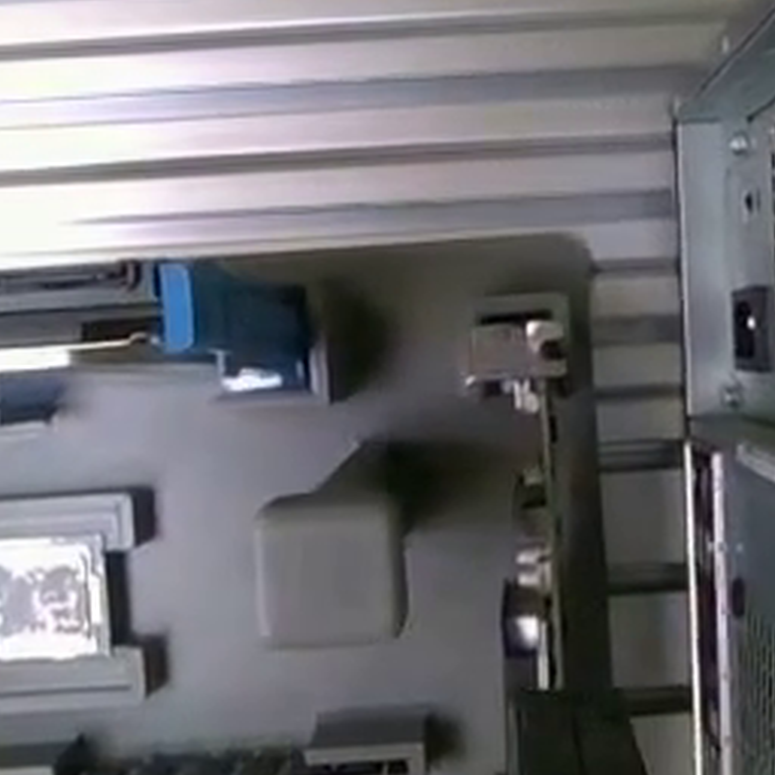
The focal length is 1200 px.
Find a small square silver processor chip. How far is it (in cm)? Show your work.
Location: (43, 582)
Edge pixels: (42, 536), (49, 657)
Apparent size = sqrt((49 - 42)^2 + (657 - 536)^2) = 121 px
Actual size ≈ 3.7 cm
Distance = focal length * actual size / apparent size = 1200 * 3.7 / 121 = 36.7 cm
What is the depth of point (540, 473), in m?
0.315
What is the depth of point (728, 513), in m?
0.317
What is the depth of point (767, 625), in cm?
28.0
